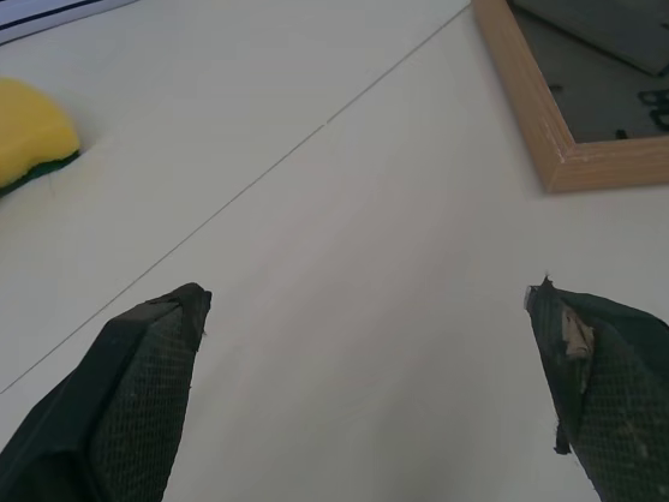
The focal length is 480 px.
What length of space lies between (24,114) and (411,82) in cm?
19.2

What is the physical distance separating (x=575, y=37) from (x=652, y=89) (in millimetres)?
47

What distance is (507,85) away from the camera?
247 mm

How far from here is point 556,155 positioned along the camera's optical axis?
0.665ft

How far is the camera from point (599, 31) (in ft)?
0.78

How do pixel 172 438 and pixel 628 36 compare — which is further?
pixel 628 36

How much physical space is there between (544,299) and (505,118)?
16.7 centimetres

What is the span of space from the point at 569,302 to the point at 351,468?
93 millimetres

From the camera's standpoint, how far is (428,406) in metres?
0.16

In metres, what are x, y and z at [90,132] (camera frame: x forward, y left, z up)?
(0.247, 0.129, 0.063)

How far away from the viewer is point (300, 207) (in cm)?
21.1

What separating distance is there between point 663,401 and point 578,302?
2.4cm

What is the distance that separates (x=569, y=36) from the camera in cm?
24.3

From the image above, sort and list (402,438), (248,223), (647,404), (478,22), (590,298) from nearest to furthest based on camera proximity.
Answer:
(647,404)
(590,298)
(402,438)
(248,223)
(478,22)

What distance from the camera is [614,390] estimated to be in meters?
0.07

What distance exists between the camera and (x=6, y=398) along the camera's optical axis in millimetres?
166

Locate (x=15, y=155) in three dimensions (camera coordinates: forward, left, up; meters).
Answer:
(0.216, 0.148, 0.044)

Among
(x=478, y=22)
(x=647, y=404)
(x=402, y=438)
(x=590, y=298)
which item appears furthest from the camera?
(x=478, y=22)

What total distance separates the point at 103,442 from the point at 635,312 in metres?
0.08

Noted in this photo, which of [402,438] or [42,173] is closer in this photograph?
[402,438]

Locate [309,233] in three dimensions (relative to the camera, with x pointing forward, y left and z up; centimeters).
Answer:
(20.3, 1.1, 0.7)

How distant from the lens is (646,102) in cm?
21.5

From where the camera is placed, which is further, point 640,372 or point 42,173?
point 42,173
